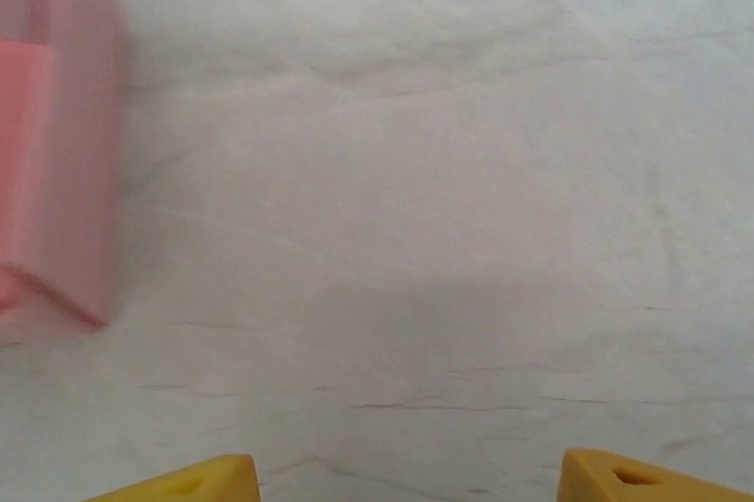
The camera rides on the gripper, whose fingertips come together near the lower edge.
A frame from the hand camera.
fingertip approach offset of the paper box at (22,161): 51 mm
Tool tip up/down in camera frame to the paper box at (22,161): Up
the paper box at (22,161) L-R distance from jaws: Left: 82 mm
